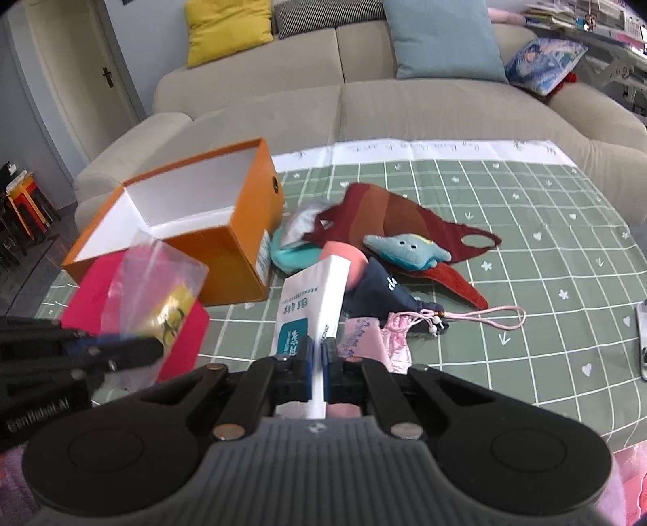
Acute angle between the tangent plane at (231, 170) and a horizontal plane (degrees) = 90
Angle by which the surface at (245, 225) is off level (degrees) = 90
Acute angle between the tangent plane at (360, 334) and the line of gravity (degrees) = 59
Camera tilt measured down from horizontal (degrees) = 44
